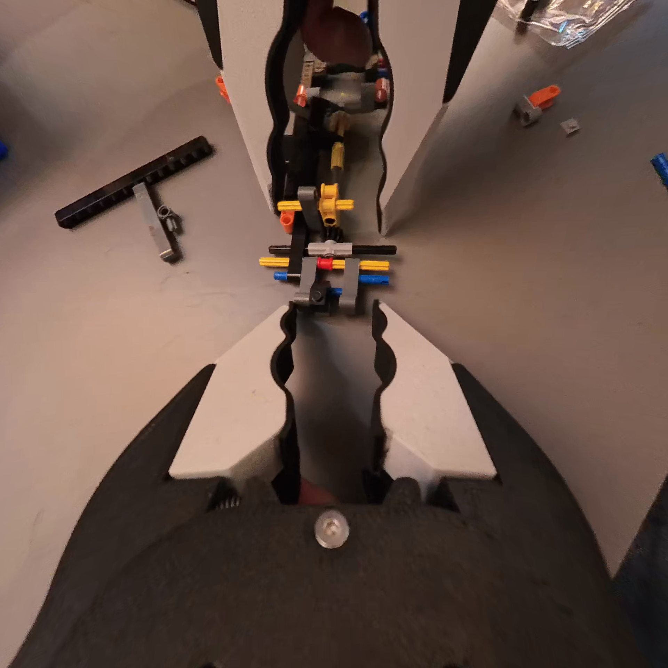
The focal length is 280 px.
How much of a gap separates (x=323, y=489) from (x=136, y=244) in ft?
0.58

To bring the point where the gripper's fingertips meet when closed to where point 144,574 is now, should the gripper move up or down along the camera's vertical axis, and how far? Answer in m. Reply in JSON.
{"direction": "down", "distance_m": 0.053}

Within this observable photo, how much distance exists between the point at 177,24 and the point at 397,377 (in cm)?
29.7

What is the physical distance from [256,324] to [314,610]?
0.13m

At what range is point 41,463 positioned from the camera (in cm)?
14.8

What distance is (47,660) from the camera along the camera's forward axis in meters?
0.04

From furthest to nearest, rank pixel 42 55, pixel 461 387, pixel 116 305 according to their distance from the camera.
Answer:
pixel 42 55, pixel 116 305, pixel 461 387

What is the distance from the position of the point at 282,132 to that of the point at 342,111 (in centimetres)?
6.1

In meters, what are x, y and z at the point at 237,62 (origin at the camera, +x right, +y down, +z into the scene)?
(-0.037, -0.105, 0.108)

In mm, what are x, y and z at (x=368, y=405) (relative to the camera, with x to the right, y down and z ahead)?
(18, 37, 145)

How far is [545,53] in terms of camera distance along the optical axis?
0.591 ft

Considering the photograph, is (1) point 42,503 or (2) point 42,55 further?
(2) point 42,55

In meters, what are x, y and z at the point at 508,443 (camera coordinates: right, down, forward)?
(0.042, 0.026, 0.068)

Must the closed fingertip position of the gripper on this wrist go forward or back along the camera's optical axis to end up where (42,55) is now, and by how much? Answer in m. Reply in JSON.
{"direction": "forward", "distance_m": 0.053}

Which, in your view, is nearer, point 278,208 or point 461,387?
point 461,387

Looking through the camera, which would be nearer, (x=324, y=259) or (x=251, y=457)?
(x=251, y=457)

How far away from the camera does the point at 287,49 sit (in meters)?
0.11

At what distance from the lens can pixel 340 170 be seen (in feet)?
0.54

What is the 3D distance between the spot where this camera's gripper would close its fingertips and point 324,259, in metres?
0.03

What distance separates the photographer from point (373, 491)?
13.6cm

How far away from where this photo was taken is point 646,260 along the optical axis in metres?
0.15

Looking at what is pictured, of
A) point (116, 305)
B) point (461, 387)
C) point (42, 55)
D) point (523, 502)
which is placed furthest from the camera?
point (42, 55)

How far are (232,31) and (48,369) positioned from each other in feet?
0.62

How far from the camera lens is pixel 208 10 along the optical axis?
99 mm

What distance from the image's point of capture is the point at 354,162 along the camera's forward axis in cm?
17.3

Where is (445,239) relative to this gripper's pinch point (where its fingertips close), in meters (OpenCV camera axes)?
(0.064, -0.038, 0.008)

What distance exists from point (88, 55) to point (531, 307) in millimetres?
343
